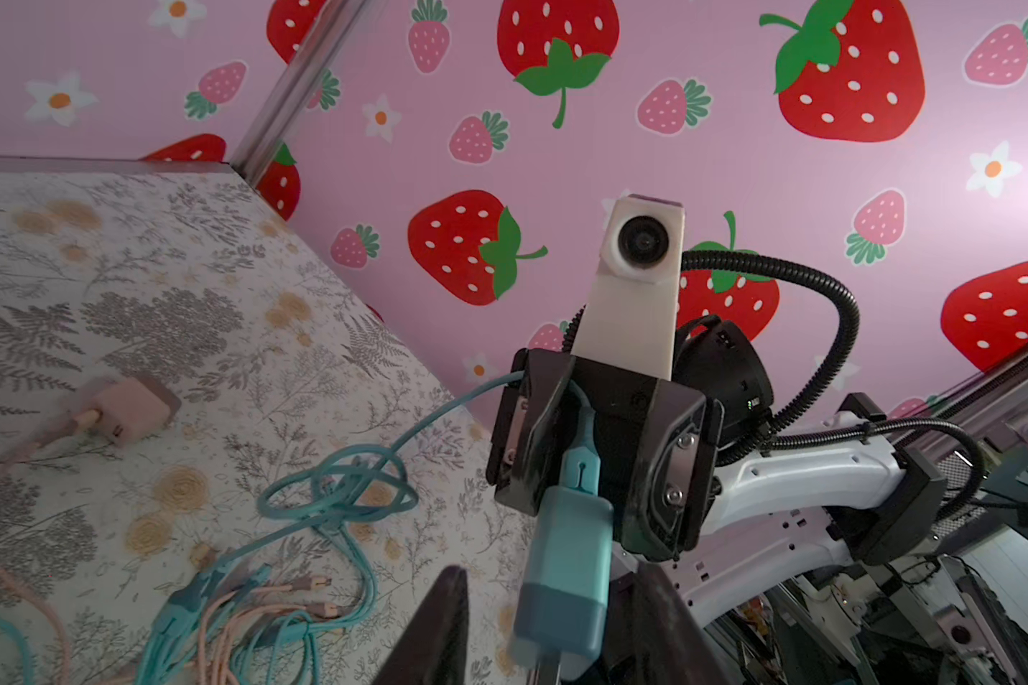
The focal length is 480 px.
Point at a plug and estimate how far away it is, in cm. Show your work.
Location: (136, 406)
Opposite edges: (120, 381), (148, 434)
Size in pixels = √((148 - 120)² + (434 - 381)²) = 60 px
Real size ≈ 4.7 cm
Depth = focal length × real size / size in pixels = 480 × 4.7 / 60 = 37.6 cm
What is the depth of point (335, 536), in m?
0.449
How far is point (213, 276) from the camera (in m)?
0.553
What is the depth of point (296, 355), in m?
0.560
